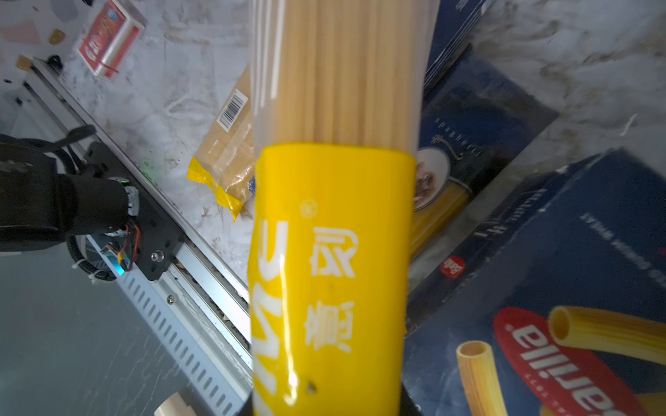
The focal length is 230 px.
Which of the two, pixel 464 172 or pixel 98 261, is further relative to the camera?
pixel 98 261

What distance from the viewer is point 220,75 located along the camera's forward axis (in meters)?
0.279

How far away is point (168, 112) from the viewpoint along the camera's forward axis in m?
0.300

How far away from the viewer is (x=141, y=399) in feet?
0.952

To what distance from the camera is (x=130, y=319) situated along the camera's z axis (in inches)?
11.86

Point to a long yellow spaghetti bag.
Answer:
(334,234)

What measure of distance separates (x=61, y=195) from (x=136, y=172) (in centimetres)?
8.3

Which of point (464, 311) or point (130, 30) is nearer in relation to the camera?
point (464, 311)

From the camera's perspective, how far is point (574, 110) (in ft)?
0.600

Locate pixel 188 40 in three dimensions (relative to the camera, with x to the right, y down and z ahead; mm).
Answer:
(-177, -197, 295)

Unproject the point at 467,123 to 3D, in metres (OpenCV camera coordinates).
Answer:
(0.109, -0.060, 0.181)

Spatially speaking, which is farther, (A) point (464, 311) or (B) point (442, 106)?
(B) point (442, 106)

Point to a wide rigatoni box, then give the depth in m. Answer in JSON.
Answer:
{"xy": [562, 288], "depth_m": 0.126}

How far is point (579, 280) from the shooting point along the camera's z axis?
12.4cm

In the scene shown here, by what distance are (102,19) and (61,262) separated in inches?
12.82

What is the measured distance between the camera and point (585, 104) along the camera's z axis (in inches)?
7.13

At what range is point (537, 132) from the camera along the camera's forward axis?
0.570 feet

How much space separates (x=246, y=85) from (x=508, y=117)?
0.232 meters

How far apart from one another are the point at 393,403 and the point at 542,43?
0.881ft

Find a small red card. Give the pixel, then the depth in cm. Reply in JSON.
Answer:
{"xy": [109, 39], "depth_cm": 30.9}
